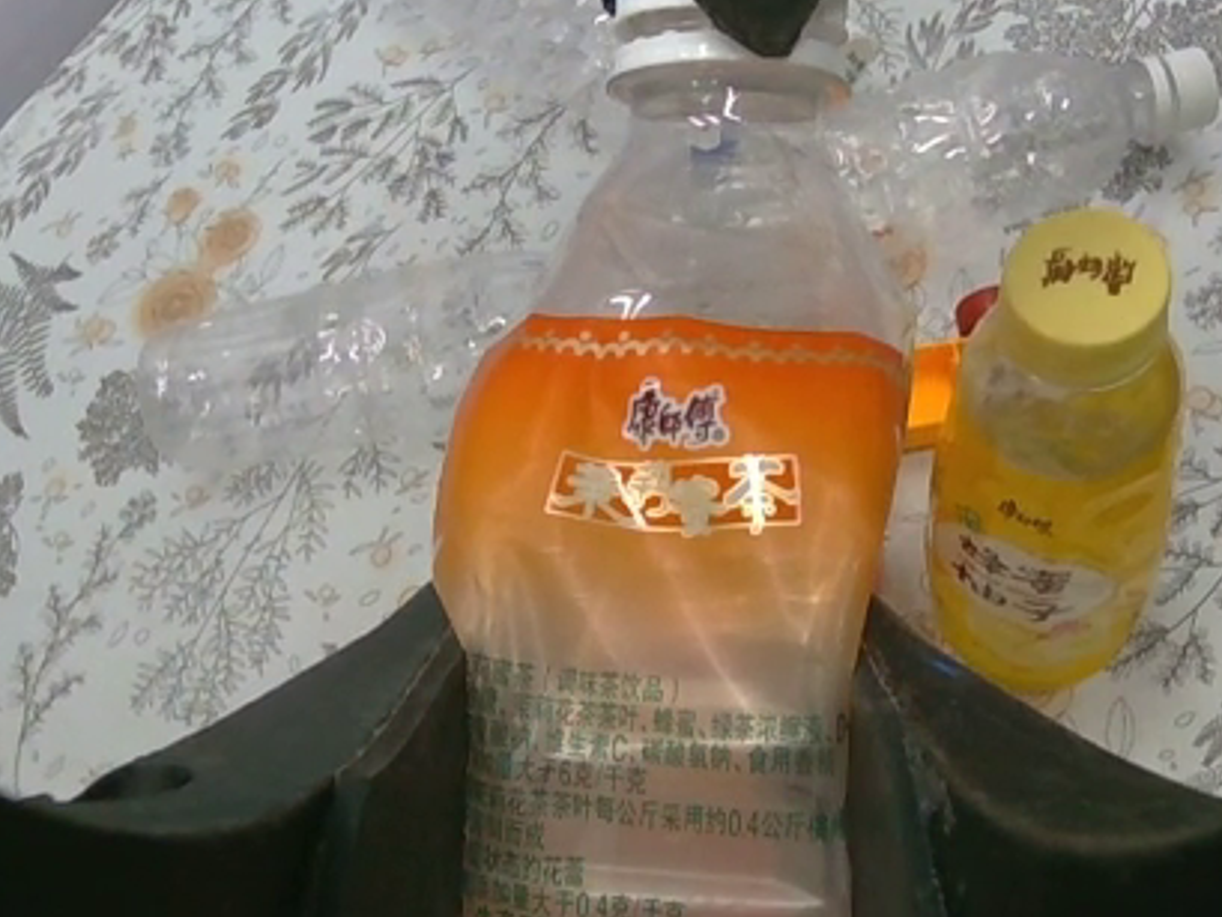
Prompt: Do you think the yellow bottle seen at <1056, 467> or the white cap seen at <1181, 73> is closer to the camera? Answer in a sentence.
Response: The yellow bottle is closer.

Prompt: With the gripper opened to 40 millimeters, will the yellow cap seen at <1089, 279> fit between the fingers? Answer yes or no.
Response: yes

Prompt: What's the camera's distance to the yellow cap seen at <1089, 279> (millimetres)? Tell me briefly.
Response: 210 millimeters from the camera.

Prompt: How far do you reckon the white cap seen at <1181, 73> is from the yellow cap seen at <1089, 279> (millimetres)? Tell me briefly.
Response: About 259 millimeters, straight-line.

